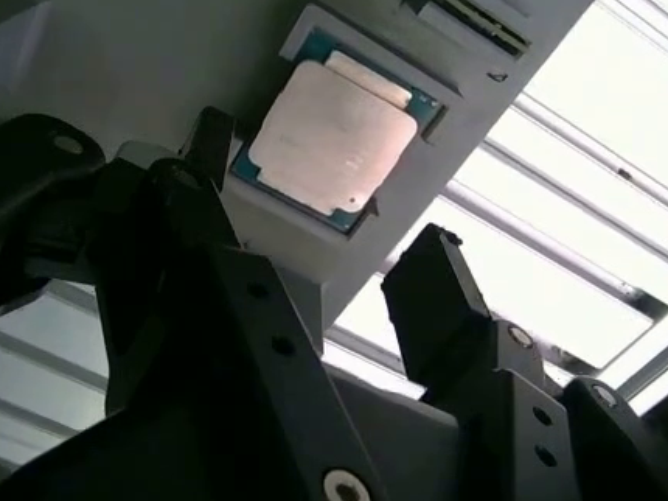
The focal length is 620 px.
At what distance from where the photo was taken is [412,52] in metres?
0.192

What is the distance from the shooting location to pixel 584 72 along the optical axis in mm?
207

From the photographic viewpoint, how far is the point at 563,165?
22.5 cm

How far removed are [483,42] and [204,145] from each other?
3.43 inches

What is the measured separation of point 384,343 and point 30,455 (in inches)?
7.23

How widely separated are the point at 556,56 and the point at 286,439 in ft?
0.587

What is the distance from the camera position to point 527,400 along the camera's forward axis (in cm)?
9.7

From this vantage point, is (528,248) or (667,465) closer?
(667,465)

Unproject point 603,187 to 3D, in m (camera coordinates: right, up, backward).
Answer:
(0.098, 0.023, -0.231)

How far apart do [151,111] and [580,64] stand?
0.465ft

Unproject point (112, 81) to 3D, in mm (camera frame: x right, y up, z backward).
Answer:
(-72, 55, -192)

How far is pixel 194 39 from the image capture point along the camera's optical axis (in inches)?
7.35

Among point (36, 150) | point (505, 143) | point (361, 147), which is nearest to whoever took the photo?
point (36, 150)

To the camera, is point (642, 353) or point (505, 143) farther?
point (642, 353)

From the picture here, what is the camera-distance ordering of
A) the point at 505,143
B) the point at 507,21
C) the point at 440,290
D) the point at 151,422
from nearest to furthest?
the point at 151,422, the point at 440,290, the point at 507,21, the point at 505,143

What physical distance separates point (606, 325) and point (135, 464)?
0.791ft

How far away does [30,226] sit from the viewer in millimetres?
93

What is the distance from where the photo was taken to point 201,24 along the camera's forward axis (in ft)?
0.605

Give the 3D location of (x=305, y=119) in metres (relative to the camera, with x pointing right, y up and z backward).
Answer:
(-0.009, 0.040, -0.188)

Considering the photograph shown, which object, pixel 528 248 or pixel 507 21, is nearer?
pixel 507 21

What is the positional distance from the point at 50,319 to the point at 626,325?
24.1 cm

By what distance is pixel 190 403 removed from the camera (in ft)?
0.248

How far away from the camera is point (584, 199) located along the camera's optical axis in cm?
23.3
